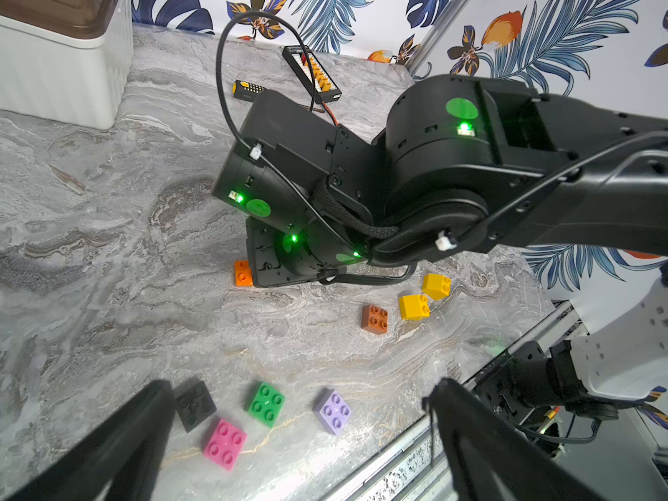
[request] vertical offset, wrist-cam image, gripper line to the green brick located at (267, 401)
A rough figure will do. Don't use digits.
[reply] down by twenty centimetres
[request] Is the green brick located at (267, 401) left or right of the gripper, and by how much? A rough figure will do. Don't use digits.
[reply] left by four centimetres
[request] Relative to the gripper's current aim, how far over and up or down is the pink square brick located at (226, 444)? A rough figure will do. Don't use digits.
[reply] left by eight centimetres / down by twenty-one centimetres
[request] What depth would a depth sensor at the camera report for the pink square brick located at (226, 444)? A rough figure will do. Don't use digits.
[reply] twenty-eight centimetres
